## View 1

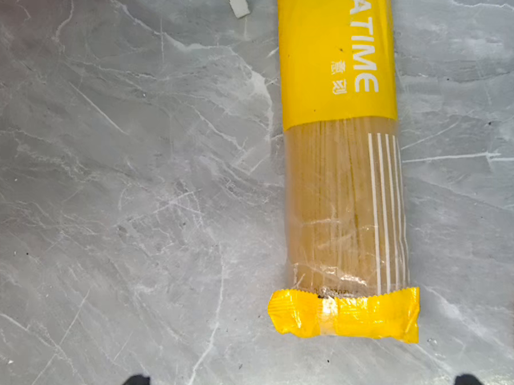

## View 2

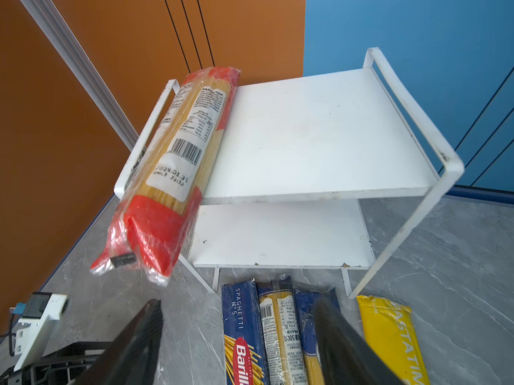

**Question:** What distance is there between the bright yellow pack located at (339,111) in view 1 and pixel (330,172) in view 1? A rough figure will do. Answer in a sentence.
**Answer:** In the real scene, the bright yellow pack located at (339,111) in view 1 and pixel (330,172) in view 1 are separated by 38 mm, point to point.

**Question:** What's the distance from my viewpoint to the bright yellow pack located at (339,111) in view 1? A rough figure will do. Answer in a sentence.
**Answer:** The photo places the bright yellow pack located at (339,111) in view 1 at a depth of 237 mm.

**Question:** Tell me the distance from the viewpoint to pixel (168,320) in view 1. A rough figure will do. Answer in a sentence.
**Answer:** The z-distance from the camera to pixel (168,320) in view 1 is 276 mm.

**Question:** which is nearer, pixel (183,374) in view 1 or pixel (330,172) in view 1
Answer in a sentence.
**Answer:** When pixel (183,374) in view 1 and pixel (330,172) in view 1 are compared by distance to the camera, the closer is pixel (330,172) in view 1.

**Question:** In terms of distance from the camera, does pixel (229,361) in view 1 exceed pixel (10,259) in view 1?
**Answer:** Nope

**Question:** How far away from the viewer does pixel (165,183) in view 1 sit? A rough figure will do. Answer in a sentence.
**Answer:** Pixel (165,183) in view 1 sits 293 mm from the camera.

